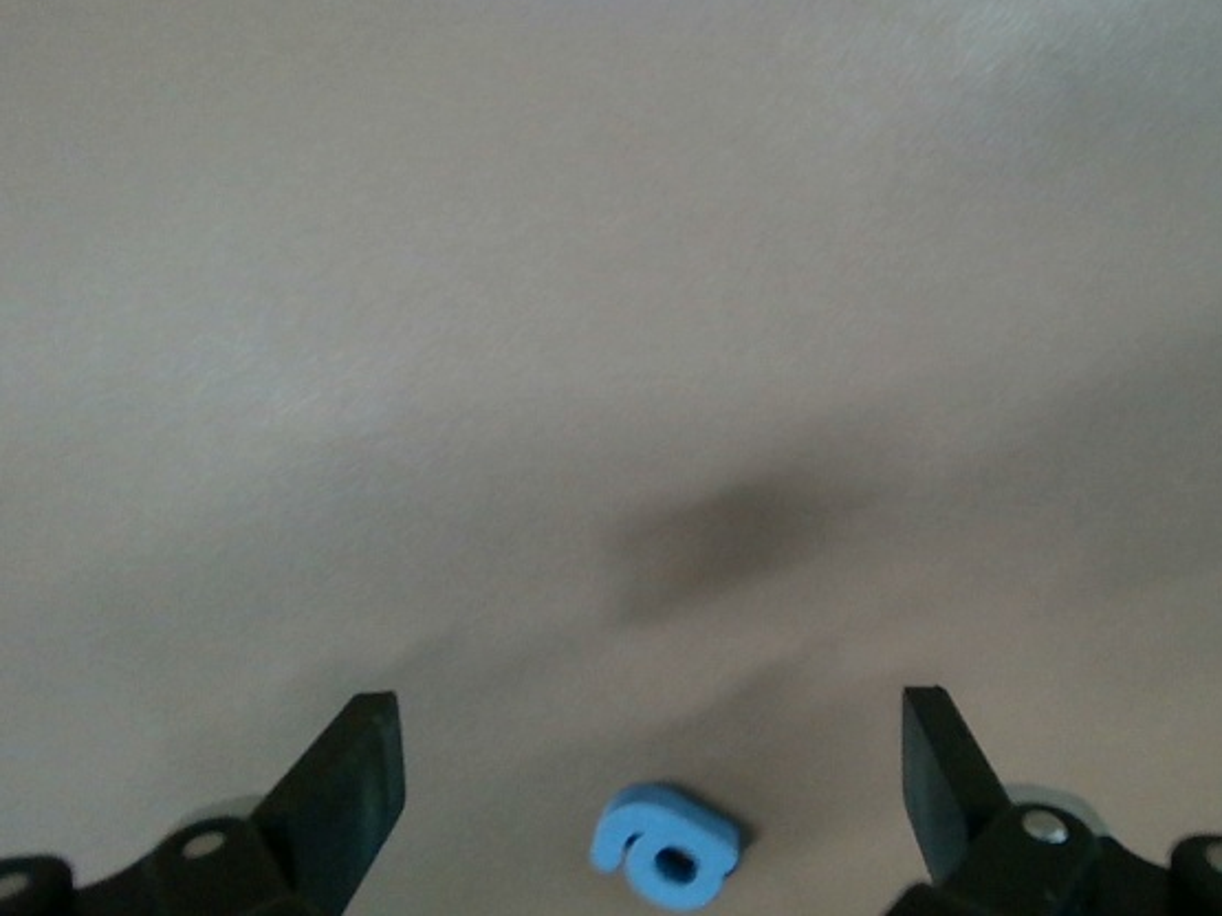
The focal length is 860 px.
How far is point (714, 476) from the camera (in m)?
0.198
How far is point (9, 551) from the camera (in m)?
0.213
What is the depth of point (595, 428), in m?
0.198
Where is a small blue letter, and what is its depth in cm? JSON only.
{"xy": [677, 848], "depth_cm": 21.2}
